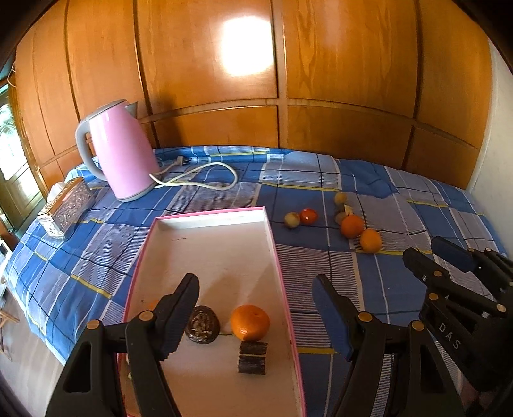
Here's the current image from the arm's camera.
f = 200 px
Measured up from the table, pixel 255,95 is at 17.2 cm.
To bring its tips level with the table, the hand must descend 11.1 cm.
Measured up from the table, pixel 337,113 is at 13.6 cm.
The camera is 22.5 cm above the table.
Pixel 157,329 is 14.8 cm above the table.
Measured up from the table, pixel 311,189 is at 0.0 cm.
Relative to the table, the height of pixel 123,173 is 7.1 cm.
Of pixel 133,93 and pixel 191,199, pixel 133,93 is higher.
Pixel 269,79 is 21.5 cm above the table.
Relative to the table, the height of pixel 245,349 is 3.8 cm.
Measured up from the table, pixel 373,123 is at 12.6 cm.
